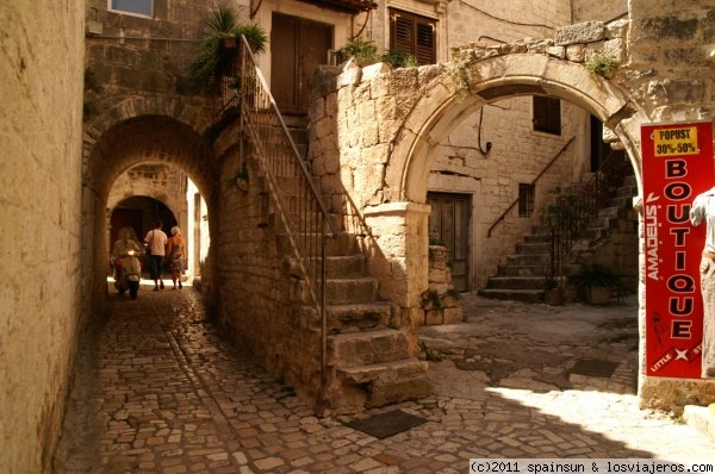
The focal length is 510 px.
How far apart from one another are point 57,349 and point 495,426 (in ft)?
10.5

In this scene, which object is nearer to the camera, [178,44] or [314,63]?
[178,44]

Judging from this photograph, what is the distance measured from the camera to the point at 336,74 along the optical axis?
6.52 m

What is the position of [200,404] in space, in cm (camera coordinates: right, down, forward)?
(-145, 155, 471)

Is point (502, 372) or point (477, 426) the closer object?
point (477, 426)

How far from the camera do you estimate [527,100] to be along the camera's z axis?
489 inches

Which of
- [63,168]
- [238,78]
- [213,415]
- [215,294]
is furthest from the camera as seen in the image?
[215,294]

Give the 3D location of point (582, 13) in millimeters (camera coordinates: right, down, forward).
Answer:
(5874, -5843, 13281)

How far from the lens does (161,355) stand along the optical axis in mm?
6492

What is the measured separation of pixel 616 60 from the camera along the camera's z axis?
14.4 feet

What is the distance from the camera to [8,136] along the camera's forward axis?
5.24 ft

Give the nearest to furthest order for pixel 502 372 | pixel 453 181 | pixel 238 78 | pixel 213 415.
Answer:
pixel 213 415, pixel 502 372, pixel 238 78, pixel 453 181

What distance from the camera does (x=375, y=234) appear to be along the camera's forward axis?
18.5 ft

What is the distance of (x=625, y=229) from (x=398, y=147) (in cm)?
764

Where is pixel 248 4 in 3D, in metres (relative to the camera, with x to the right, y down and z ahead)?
(-1.84, -3.94, 8.59)

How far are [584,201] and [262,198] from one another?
28.3 ft

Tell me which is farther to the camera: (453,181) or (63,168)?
(453,181)

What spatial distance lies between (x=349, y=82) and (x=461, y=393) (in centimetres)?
370

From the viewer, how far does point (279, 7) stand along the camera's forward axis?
9031 millimetres

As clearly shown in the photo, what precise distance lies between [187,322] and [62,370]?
5.21m

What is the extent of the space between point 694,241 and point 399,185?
2703mm

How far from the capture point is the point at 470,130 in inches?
445

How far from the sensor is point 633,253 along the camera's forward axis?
10867 millimetres
